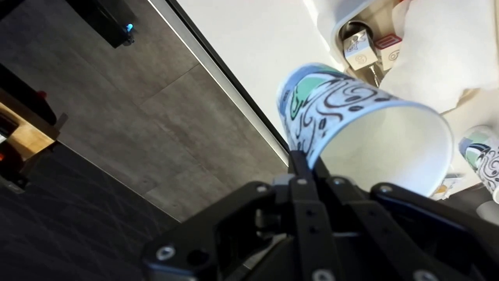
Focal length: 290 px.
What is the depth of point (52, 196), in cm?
165.1
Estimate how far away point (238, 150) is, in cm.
161.3
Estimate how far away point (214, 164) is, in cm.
165.9
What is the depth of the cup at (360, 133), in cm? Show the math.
Actual span ≈ 12.3 cm
Edges: (277, 100), (447, 169)
Span in the image = √((447 − 277)² + (169 − 100)²) = 183 px
Depth = focal length × actual span ÷ span in the image = 290 × 12.3 ÷ 183 = 19.5 cm
